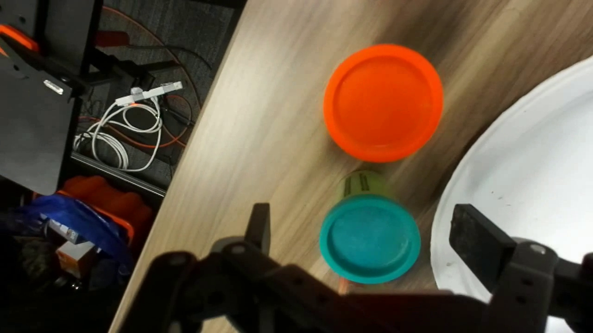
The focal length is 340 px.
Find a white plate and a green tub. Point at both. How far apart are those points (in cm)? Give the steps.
White plate: pixel (533, 185), depth ≈ 20.4 cm
Green tub: pixel (370, 238), depth ≈ 17.7 cm
Offset across the image ≈ 10.6 cm
Depth offset = 20.4 - 17.7 = 2.7 cm
Total distance = √(offset across the image² + depth offset²) = √(10.6² + 2.7²) = 10.9 cm
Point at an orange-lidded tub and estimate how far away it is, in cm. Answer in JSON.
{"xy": [383, 104], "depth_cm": 14.9}
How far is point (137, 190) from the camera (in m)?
1.40
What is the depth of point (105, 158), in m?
1.47
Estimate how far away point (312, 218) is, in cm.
23.5
